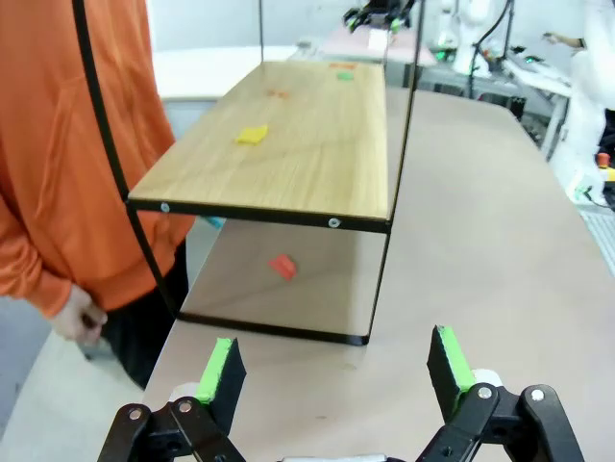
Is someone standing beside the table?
Yes, on the left.
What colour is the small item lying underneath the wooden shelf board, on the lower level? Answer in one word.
Red
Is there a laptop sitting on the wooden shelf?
No, there is no laptop on the shelf.
Estimate the distance that separates the yellow scrap at [252, 135] and the surface at [437, 145]. Round it.
46 centimetres
